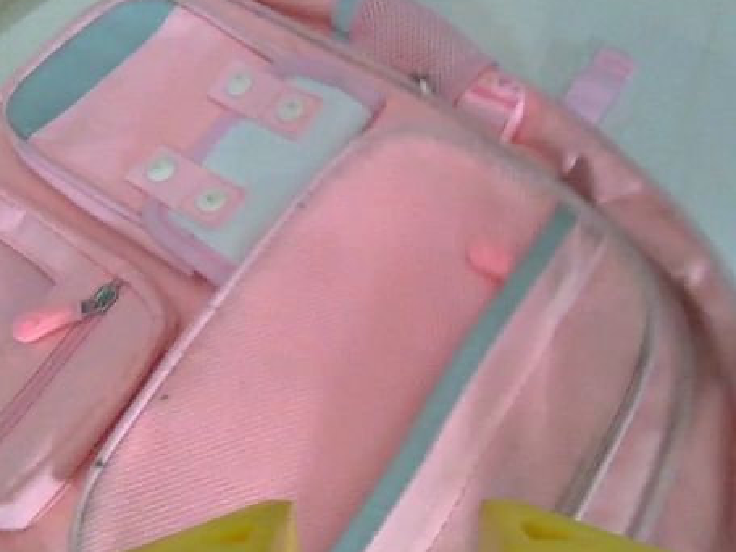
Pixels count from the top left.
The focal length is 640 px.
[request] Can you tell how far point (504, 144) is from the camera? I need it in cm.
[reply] Somewhere near 30.6 centimetres.
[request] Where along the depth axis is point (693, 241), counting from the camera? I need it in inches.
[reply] That's 10.2 inches.
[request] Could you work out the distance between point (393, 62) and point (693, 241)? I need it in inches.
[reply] 6.7 inches or so.
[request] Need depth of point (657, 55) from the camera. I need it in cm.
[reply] Depth: 40.9 centimetres.
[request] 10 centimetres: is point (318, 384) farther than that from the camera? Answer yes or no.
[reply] Yes
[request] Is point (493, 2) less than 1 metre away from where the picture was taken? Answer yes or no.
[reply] Yes
